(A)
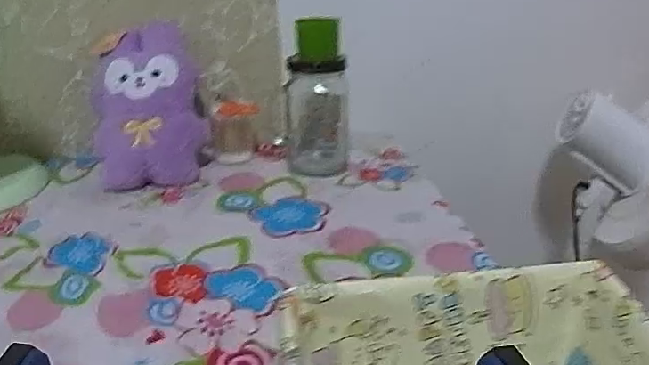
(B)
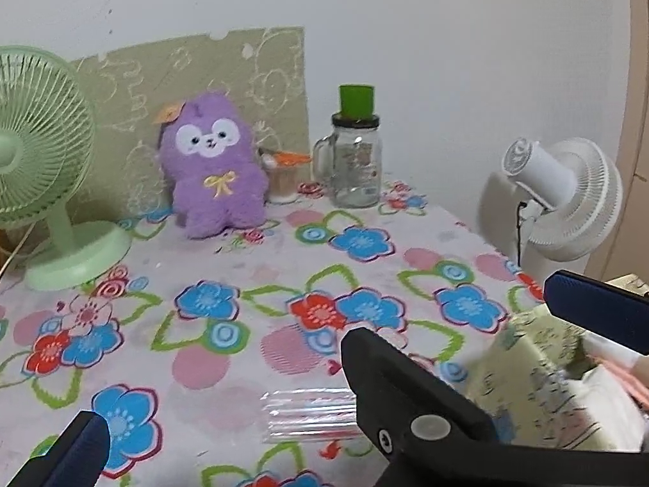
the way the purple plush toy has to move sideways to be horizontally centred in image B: right.
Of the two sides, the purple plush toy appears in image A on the left.
